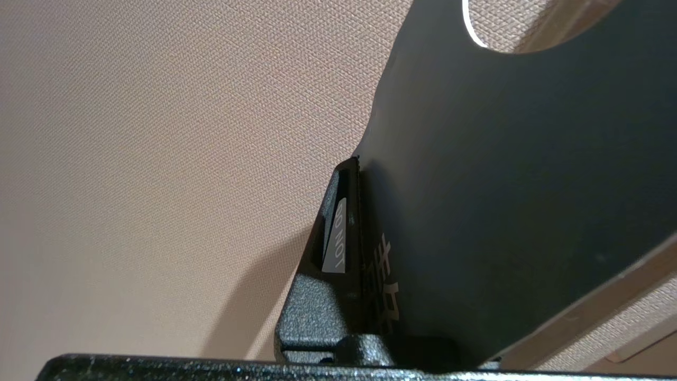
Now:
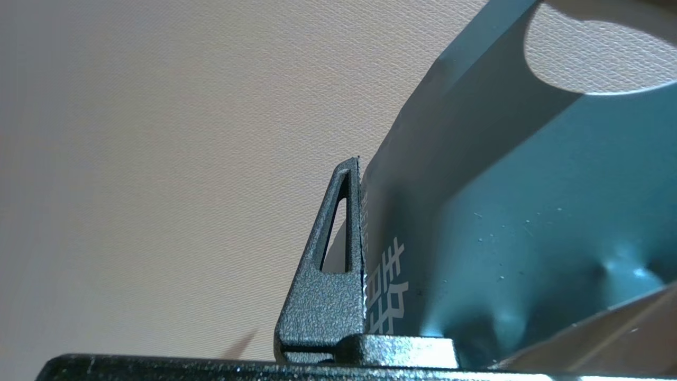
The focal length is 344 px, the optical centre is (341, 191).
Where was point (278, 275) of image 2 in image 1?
[164, 196]
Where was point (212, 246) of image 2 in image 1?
[101, 172]
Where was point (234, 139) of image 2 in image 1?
[91, 53]
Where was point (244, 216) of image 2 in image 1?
[121, 137]
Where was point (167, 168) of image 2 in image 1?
[39, 92]
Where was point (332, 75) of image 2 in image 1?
out of view
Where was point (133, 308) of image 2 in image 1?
[51, 244]
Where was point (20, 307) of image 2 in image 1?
out of view
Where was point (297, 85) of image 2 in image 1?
out of view
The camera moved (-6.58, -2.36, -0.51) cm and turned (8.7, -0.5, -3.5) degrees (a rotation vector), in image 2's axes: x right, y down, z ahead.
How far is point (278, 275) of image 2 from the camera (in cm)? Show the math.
Match in image 1: (164, 196)
Lens distortion: small
Without the rotation = (164, 196) rotated by (-8.7, 0.5, 3.5) degrees = (164, 238)
Shift in x = 164 - 278 = -114 px
Pixels from centre = 164 - 341 = -177 px
Depth = (focal length · move right - pixels from centre · move ahead) / shift = (344 · (-6.58) - (-177) · (-0.51)) / (-114) = (-2263.52 - 90.27) / (-114) = -2353.79 / (-114) = 20.6 cm
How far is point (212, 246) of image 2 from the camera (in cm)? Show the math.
Match in image 1: (101, 172)
Lens distortion: small
Without the rotation = (101, 172) rotated by (-8.7, 0.5, 3.5) degrees = (105, 210)
Shift in x = 105 - 212 = -107 px
Pixels from centre = 105 - 341 = -236 px
Depth = (focal length · move right - pixels from centre · move ahead) / shift = (344 · (-6.58) - (-236) · (-0.51)) / (-107) = (-2263.52 - 120.36) / (-107) = -2383.88 / (-107) = 22.3 cm
